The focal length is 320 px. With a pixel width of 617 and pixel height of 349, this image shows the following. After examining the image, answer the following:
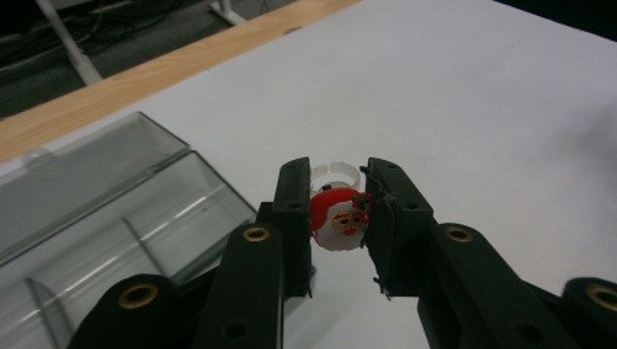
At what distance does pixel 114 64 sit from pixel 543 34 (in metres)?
1.598

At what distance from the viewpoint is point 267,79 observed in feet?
1.129

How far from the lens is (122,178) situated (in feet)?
0.852

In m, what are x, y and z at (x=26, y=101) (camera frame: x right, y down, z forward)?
(-1.165, -0.306, 1.297)

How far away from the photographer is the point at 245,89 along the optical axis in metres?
0.333

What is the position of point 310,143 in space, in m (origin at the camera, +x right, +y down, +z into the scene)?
(0.002, -0.029, 0.286)

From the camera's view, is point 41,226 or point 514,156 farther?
point 514,156

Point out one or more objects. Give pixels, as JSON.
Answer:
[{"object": "open clear compartment box", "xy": [109, 218]}, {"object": "small Santa ring", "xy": [339, 218]}]

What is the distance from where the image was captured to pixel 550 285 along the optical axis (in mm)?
206

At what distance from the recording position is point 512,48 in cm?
38.4

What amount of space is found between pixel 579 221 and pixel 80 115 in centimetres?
47.0

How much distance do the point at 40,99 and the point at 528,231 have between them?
170.4 cm

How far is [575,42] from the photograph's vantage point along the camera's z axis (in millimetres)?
391

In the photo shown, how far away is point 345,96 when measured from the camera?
0.326 metres

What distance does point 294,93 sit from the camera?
0.329m

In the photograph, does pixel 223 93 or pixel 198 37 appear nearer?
pixel 223 93

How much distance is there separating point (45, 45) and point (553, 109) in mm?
2022
